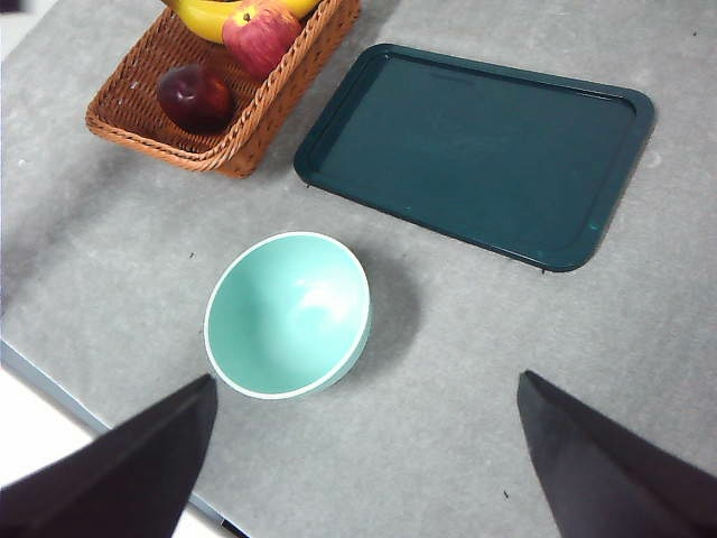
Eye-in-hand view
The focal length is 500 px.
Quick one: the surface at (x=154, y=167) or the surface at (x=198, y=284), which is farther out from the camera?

the surface at (x=154, y=167)

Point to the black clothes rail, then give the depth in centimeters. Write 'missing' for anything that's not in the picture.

missing

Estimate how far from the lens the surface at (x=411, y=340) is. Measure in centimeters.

36.7 cm

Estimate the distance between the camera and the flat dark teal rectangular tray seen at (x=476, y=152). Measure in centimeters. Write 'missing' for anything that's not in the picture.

41.4 cm

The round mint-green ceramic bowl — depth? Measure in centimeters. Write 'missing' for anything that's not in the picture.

39.3 cm

